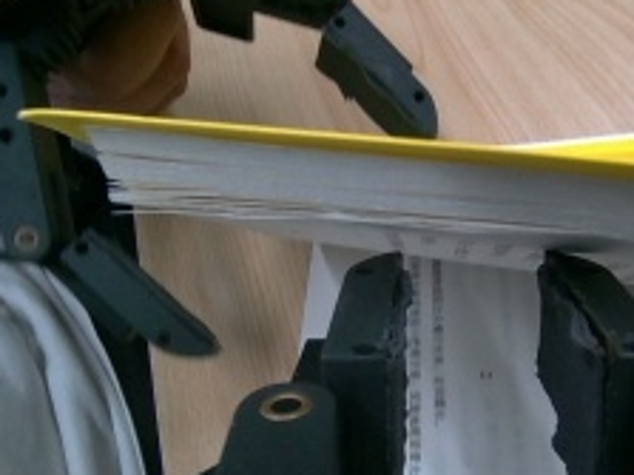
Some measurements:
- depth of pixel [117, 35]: 18.1 centimetres
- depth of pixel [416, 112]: 16.2 centimetres
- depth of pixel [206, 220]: 23.6 centimetres
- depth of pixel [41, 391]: 26.8 centimetres
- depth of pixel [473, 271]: 18.9 centimetres
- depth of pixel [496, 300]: 18.1 centimetres
